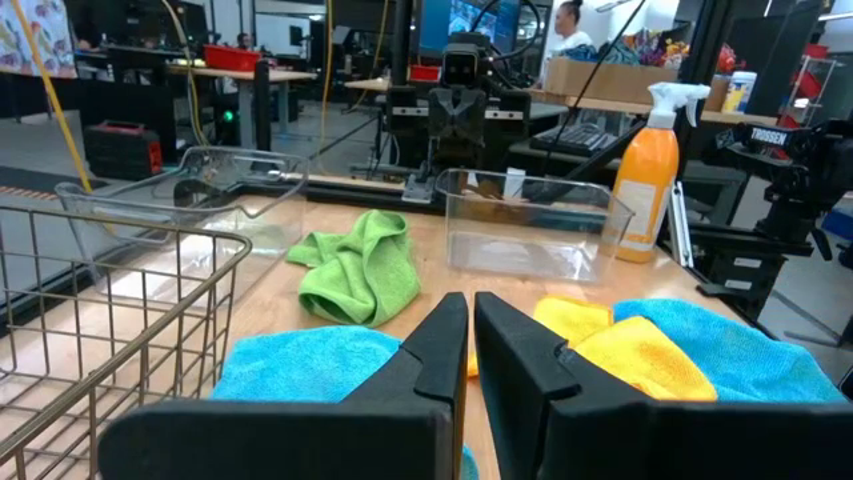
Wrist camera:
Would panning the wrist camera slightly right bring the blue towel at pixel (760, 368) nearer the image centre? yes
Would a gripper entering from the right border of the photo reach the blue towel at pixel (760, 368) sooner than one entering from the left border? yes
